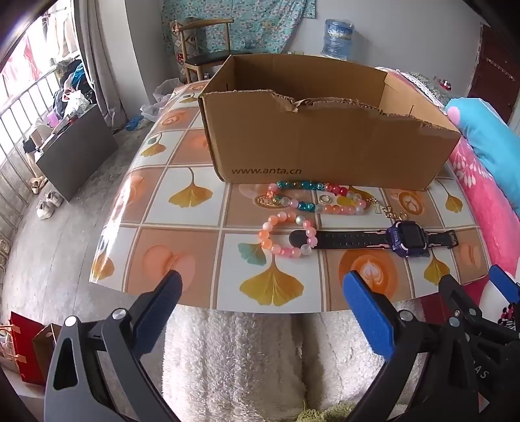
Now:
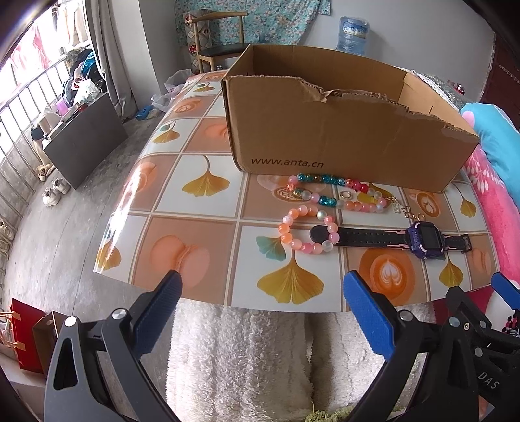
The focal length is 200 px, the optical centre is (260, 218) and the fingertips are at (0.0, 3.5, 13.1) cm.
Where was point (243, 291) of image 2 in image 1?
[227, 295]
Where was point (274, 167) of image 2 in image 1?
[253, 176]
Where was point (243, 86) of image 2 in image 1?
[218, 102]
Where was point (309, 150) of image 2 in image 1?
[287, 158]
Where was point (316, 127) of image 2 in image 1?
[290, 136]
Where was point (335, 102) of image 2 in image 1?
[307, 111]
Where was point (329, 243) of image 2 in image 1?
[307, 247]
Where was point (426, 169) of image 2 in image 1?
[406, 169]
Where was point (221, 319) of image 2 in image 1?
[209, 322]
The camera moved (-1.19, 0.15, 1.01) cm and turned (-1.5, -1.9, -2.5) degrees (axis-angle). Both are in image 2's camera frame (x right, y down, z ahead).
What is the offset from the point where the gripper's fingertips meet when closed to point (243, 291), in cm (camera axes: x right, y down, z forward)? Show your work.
In image 1: (227, 295)
Lens distortion: too large to triangulate
Estimated depth ≈ 14.9 cm
Right of the camera ≈ -1.3 cm
Down from the camera ≈ 5.7 cm
Offset = (right, down, depth) - fingertips = (-1.3, 5.7, 14.9) - (0.0, 3.5, 13.1) = (-1.3, 2.2, 1.8) cm
Is that point where the fingertips would close? no
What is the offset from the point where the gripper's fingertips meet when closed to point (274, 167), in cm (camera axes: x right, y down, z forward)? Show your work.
In image 1: (253, 176)
Lens distortion: too large to triangulate
Estimated depth ≈ 20.3 cm
Right of the camera = (x - centre x) × depth / focal length = (274 - 260) × 20.3 / 200 = 1.4 cm
Down from the camera = (y - centre y) × depth / focal length = (167 - 218) × 20.3 / 200 = -5.2 cm
Offset = (right, down, depth) - fingertips = (1.4, -5.2, 20.3) - (0.0, 3.5, 13.1) = (1.4, -8.7, 7.2) cm
Is that point where the fingertips would close? no
